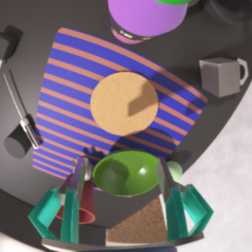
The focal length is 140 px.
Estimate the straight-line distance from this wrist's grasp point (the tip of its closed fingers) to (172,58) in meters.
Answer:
0.147

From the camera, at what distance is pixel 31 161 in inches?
9.14

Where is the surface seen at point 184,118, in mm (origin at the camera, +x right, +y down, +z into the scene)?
(93, -11, 206)

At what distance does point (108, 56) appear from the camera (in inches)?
6.08

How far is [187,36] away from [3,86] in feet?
0.928

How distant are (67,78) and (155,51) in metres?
0.119

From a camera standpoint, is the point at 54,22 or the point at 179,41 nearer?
the point at 54,22

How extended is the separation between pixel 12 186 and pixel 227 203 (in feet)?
2.384

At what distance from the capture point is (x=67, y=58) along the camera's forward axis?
150mm

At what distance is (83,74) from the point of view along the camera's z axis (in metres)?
0.162

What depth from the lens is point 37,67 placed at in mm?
149

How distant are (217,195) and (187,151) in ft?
1.262

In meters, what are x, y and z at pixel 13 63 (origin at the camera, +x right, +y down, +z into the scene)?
(-0.160, -0.093, 0.139)

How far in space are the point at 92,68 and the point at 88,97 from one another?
1.56 inches

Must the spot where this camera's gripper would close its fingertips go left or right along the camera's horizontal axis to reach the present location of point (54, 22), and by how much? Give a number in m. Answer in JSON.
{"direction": "left", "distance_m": 0.081}

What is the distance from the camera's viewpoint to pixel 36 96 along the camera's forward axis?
0.170 meters

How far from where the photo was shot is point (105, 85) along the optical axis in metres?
0.169

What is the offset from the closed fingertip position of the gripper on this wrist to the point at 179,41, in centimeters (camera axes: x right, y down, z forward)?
(7.8, -15.1, 0.4)

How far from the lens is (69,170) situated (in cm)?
24.5

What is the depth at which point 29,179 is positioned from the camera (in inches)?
10.31

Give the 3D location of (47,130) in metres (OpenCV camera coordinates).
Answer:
(-0.127, 0.007, 0.198)

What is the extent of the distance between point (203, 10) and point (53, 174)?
0.395 m
